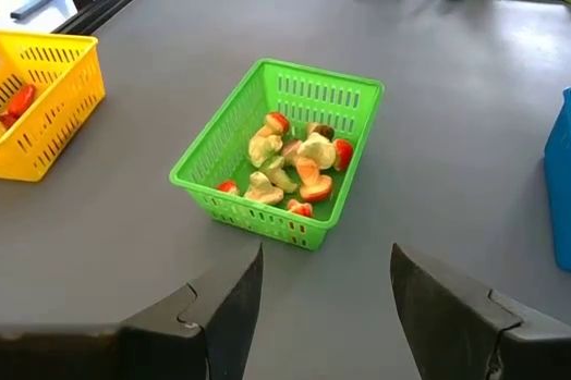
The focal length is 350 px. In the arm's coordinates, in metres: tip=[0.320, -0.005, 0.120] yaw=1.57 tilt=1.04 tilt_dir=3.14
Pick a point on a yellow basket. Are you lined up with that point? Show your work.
Yellow basket: pixel (12, 59)
Where the gripper would land, going straight down: (314, 370)
Gap right in the image ≈ -0.301 m
Gap up in the image ≈ 0.286 m
Image right, in the arm's axes = (cos(yaw), sin(yaw)) = (cos(1.57), sin(1.57)) = (0.001, 1.000)
Image up, in the arm's axes = (-sin(yaw), cos(yaw)) = (-1.000, 0.001)
Move = gap right × image right + gap up × image up = -0.301 × (0.001, 1.000) + 0.286 × (-1.000, 0.001) = (-0.286, -0.301) m
Goal = tip + move = (0.320, -0.005) + (-0.286, -0.301) = (0.034, -0.306) m
Length of the move = √((-0.286)² + (-0.301)²) = 0.415 m
Lined up (within 0.02 m)? 0.415 ≥ 0.02, so no
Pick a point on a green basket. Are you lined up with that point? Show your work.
Green basket: pixel (319, 96)
Where the gripper would land, going straight down: (314, 370)
Gap right in the image ≈ 0.011 m
Gap up in the image ≈ 0.212 m
Image right, in the arm's axes = (cos(yaw), sin(yaw)) = (cos(1.57), sin(1.57)) = (0.001, 1.000)
Image up, in the arm's axes = (-sin(yaw), cos(yaw)) = (-1.000, 0.001)
Move = gap right × image right + gap up × image up = 0.011 × (0.001, 1.000) + 0.212 × (-1.000, 0.001) = (-0.212, 0.011) m
Goal = tip + move = (0.320, -0.005) + (-0.212, 0.011) = (0.108, 0.006) m
Length of the move = √((-0.212)² + 0.011²) = 0.212 m
Lined up (within 0.02 m)? 0.212 ≥ 0.02, so no
